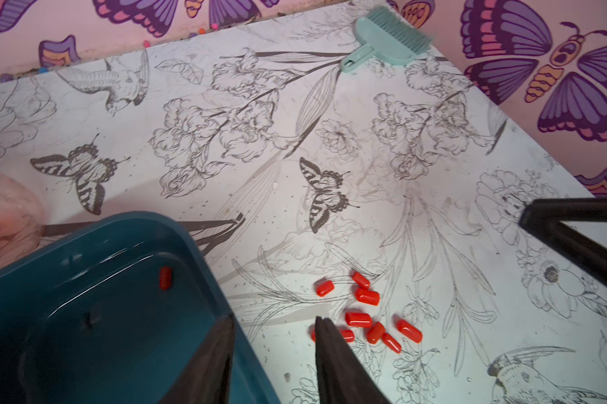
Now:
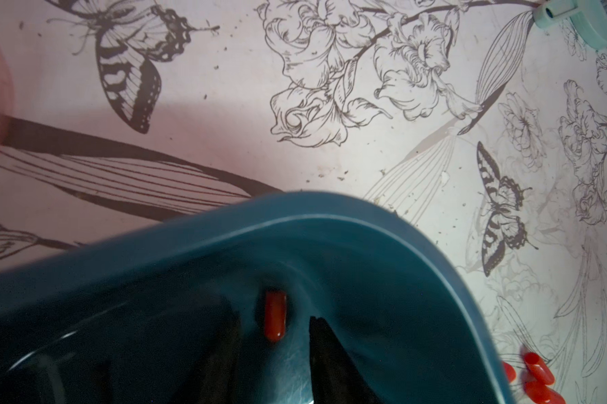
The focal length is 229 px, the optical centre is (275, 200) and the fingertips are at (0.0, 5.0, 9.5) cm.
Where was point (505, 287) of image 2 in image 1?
[331, 236]
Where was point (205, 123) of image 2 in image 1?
[126, 202]
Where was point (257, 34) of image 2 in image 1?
[150, 152]
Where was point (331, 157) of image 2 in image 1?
[196, 197]
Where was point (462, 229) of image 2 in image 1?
[292, 210]
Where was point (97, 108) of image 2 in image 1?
[79, 211]
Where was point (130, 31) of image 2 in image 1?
[89, 174]
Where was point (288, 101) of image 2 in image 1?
[169, 177]
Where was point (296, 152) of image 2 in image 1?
[176, 200]
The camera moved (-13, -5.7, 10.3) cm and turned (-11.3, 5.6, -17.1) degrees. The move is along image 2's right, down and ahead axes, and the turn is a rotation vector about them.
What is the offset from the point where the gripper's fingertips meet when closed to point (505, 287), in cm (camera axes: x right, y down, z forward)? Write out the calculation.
Match in image 1: (331, 236)
Lens distortion: small
With the camera's turn undone = (331, 236) rotated by (11.3, -5.6, 17.1) degrees = (301, 202)
Disparity in x = 301 − 505 = -204 px
Pixels from centre = 301 − 275 = 26 px
Depth = (focal length × move right − pixels from centre × move ahead) / disparity = (229 × (-13) − 26 × 10.3) / (-204) = (-2977 − 267.8) / (-204) = -3244.8 / (-204) = 15.9 cm
Right of the camera ≈ 16.0 cm
Down from the camera ≈ 5.7 cm
Offset = (right, down, depth) − fingertips = (16.0, 5.7, 15.9) − (0.0, 5.0, 9.5) = (16.0, 0.7, 6.4) cm
Between the fingers? no
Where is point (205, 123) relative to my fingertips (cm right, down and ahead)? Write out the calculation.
Match in image 1: (126, 202)
Lens distortion: small
With the camera's turn undone = (126, 202) rotated by (11.3, -5.6, 17.1) degrees = (99, 102)
Disparity in x = 99 − 205 = -106 px
Pixels from centre = 99 − 275 = -176 px
Depth = (focal length × move right − pixels from centre × move ahead) / disparity = (229 × (-13) − (-176) × 10.3) / (-106) = (-2977 − (-1812.8)) / (-106) = -1164.2 / (-106) = 11.0 cm
Right of the camera ≈ -3.4 cm
Down from the camera ≈ -3.4 cm
Offset = (right, down, depth) − fingertips = (-3.4, -3.4, 11.0) − (0.0, 5.0, 9.5) = (-3.4, -8.4, 1.5) cm
Between the fingers? no
